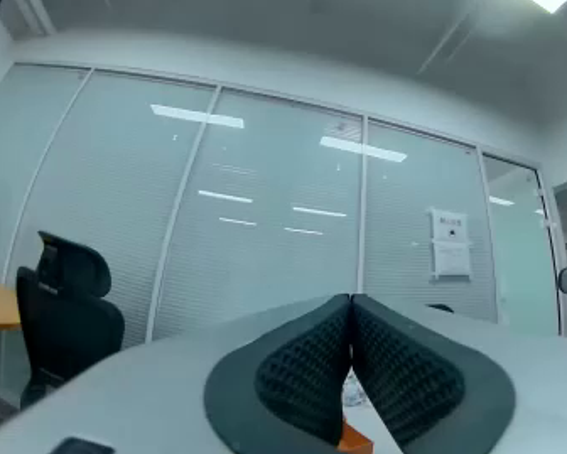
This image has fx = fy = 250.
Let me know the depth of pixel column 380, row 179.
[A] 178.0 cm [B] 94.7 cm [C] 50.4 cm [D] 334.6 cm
A
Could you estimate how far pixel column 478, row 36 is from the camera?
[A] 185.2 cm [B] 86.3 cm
A
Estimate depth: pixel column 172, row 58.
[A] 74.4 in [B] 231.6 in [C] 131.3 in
A
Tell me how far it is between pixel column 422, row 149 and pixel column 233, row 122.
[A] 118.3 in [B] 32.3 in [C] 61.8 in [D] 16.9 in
C
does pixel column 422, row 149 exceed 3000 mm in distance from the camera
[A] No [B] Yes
A
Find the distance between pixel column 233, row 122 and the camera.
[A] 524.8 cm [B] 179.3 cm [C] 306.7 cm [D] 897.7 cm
B
